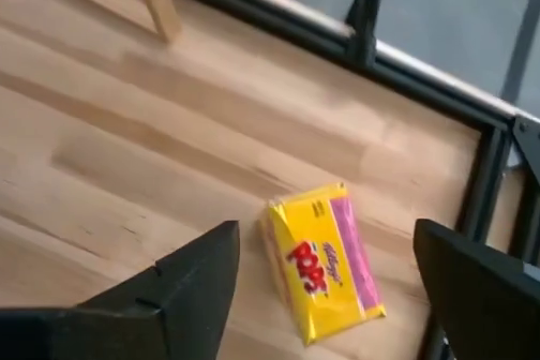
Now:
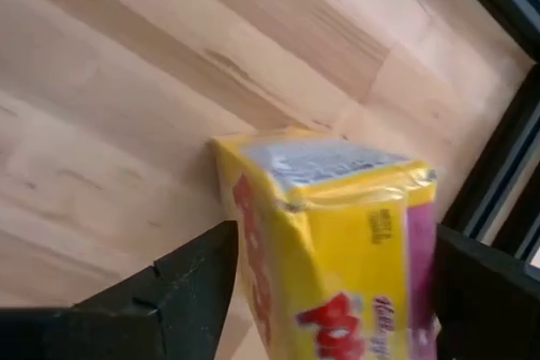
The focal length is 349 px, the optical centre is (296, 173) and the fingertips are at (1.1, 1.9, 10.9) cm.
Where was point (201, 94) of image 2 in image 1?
[250, 193]
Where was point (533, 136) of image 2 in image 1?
[493, 182]
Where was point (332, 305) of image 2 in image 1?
[301, 247]
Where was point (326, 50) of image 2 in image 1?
[322, 155]
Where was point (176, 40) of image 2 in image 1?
[233, 165]
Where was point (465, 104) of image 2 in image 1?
[434, 170]
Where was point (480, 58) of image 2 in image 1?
[436, 139]
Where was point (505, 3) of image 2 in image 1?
[439, 103]
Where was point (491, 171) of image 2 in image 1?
[468, 214]
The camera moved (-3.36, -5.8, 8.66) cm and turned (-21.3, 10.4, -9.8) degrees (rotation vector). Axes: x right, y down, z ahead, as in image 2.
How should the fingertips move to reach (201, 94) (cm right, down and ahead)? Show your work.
In image 1: (250, 193)
Lens distortion: small
Without the rotation = (250, 193) rotated by (21.3, -10.4, 9.8) degrees = (187, 43)
Parallax in y = 43 - 94 = -51 px
Pixels from centre = 43 - 173 = -130 px
Depth = (focal length · move down - pixels from centre · move ahead) / parallax = (349 · (-5.8) - (-130) · 8.66) / (-51) = (-2024.2 - (-1125.8)) / (-51) = -898.4 / (-51) = 17.6 cm
Right of the camera = (x - centre x) · depth / focal length = (201 - 296) · 17.6 / 349 = -4.8 cm
Down from the camera = (y - centre y) · depth / focal length = (94 - 173) · 17.6 / 349 = -4.0 cm
From the fingertips = (right, down, depth) - fingertips = (-4.8, -4.0, 17.6) - (1.1, 1.9, 10.9) = (-5.9, -5.9, 6.7) cm
Would the fingertips close on that exact spot? no
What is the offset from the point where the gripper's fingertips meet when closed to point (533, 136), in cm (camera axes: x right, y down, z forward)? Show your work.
In image 1: (493, 182)
Lens distortion: small
Without the rotation = (493, 182) rotated by (21.3, -10.4, 9.8) degrees = (429, 80)
Parallax in x = 429 - 533 = -104 px
Pixels from centre = 429 - 296 = 133 px
Depth = (focal length · move right - pixels from centre · move ahead) / parallax = (349 · (-3.36) - 133 · 8.66) / (-104) = (-1172.64 - 1151.78) / (-104) = -2324.42 / (-104) = 22.4 cm
Right of the camera ≈ 15.4 cm
Down from the camera ≈ -2.4 cm
From the fingertips = (right, down, depth) - fingertips = (15.4, -2.4, 22.4) - (1.1, 1.9, 10.9) = (14.3, -4.3, 11.5) cm
Would the fingertips close on that exact spot? no
